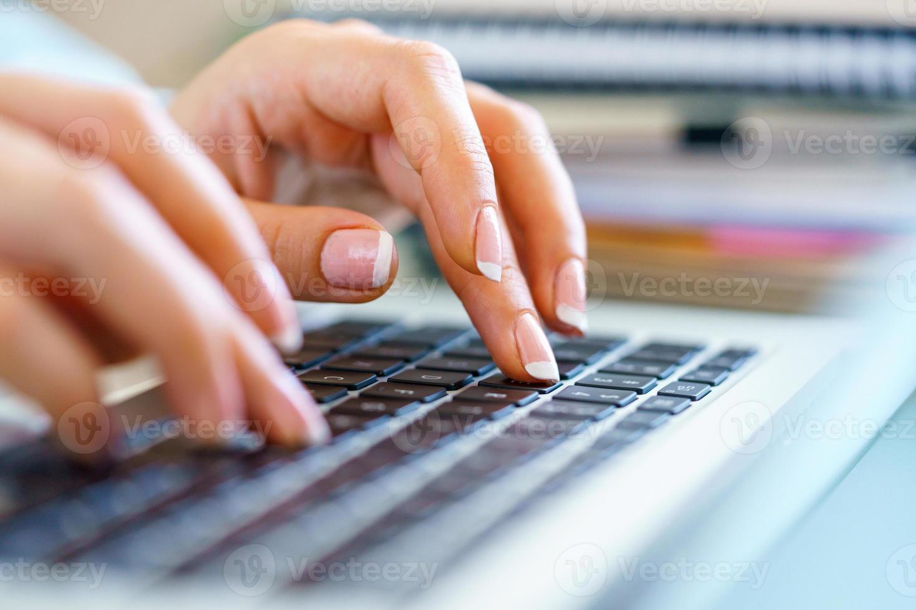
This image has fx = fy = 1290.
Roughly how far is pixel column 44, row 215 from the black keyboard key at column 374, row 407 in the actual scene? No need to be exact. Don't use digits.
seven centimetres
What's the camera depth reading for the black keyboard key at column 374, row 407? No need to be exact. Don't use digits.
twenty-three centimetres
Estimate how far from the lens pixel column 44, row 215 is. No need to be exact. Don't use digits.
twenty-one centimetres
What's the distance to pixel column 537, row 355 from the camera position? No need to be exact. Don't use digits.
twenty-five centimetres
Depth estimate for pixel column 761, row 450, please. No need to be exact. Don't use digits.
twenty-two centimetres
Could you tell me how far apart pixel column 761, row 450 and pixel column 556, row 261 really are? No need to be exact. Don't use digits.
eight centimetres
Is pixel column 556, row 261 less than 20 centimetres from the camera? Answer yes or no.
no
